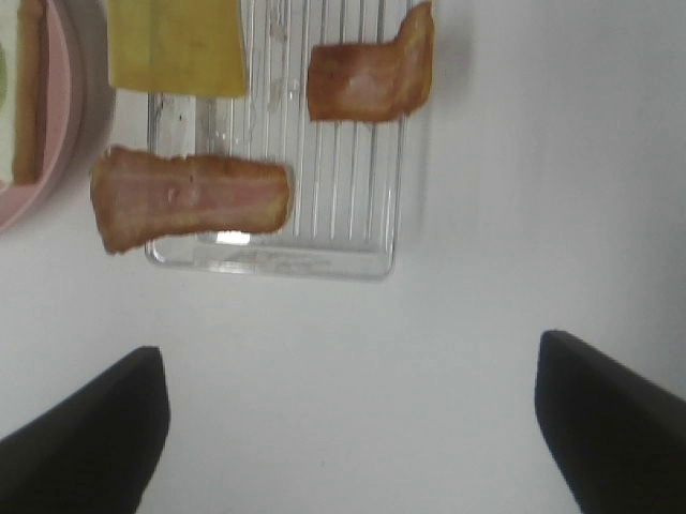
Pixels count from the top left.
> Going to the bacon strip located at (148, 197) and then back again, does the gripper move rightward first, in the camera's view?
no
> In the camera's view, which way, left or right, should the bacon strip be pushed to move it toward the gripper?
right
